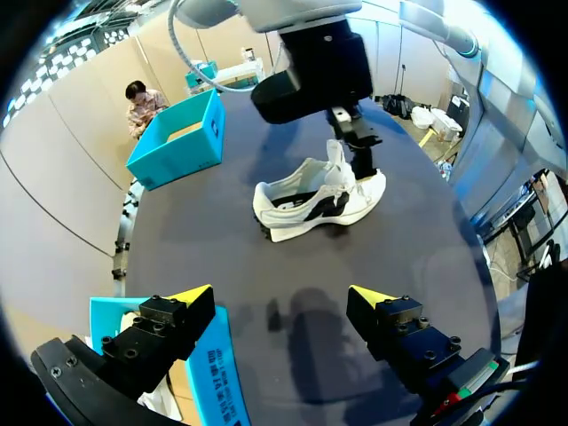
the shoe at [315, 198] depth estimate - 12.1 inches
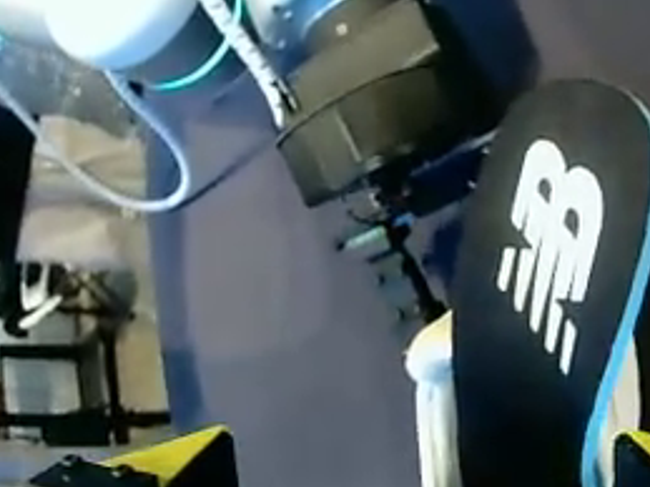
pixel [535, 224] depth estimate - 5.3 inches
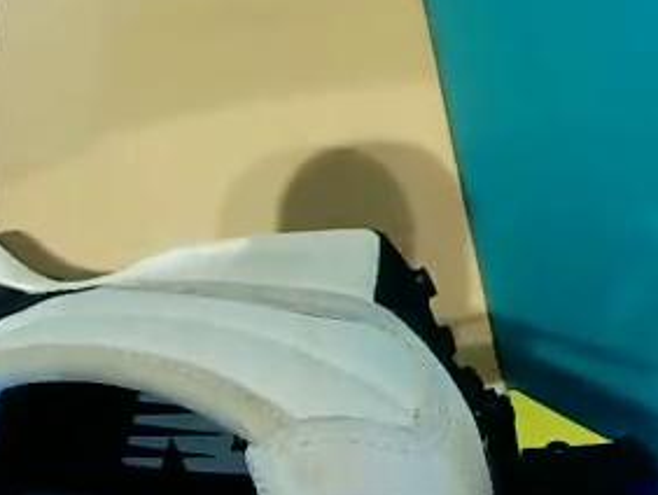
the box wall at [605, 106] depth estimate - 3.6 inches
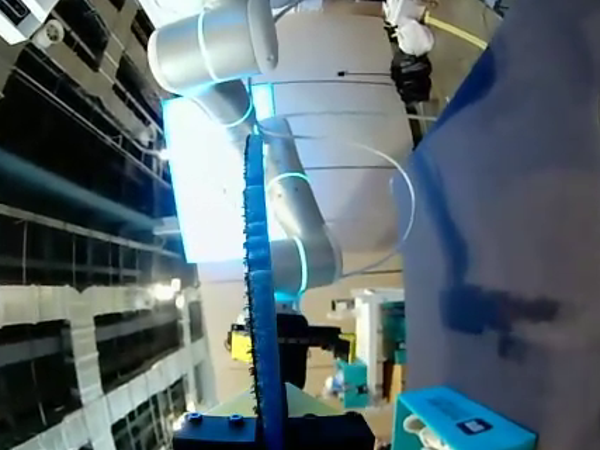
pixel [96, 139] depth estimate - 179.3 inches
